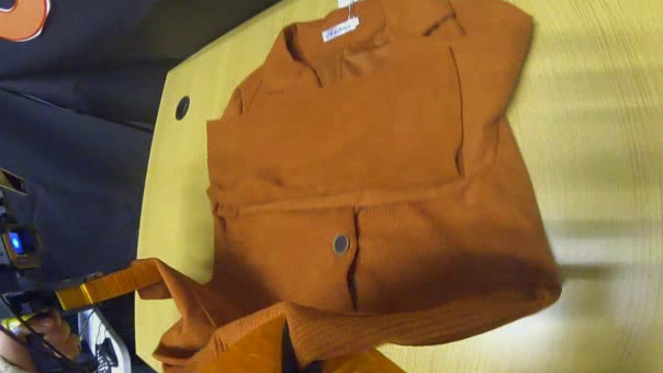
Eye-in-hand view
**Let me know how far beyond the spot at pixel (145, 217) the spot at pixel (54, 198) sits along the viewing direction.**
Roughly 0.128 metres farther from the camera.

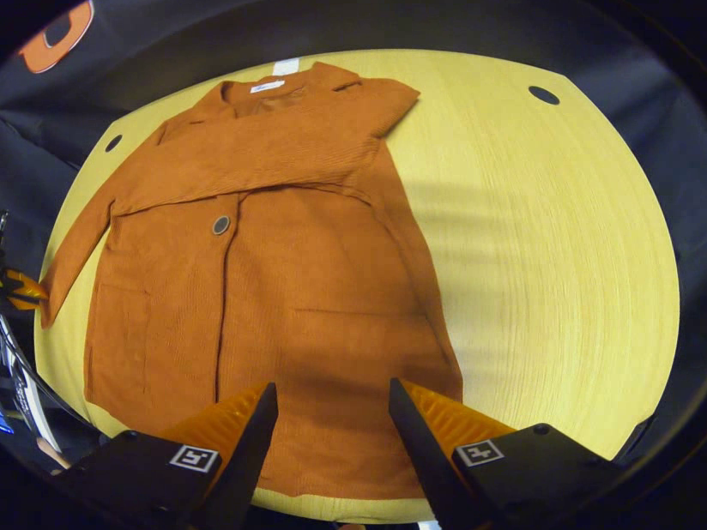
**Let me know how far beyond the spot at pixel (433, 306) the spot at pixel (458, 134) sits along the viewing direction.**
Roughly 0.062 metres farther from the camera.

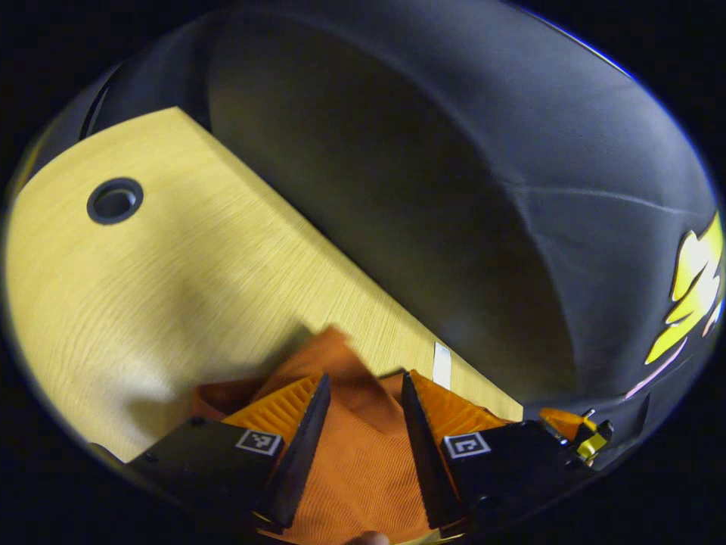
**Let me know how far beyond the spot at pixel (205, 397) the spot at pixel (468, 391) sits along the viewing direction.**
Roughly 0.187 metres farther from the camera.

